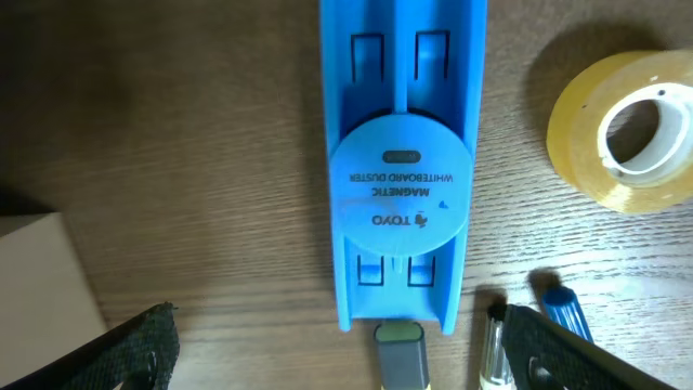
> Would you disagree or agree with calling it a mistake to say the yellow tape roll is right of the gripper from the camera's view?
disagree
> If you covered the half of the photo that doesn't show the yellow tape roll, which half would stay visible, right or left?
right
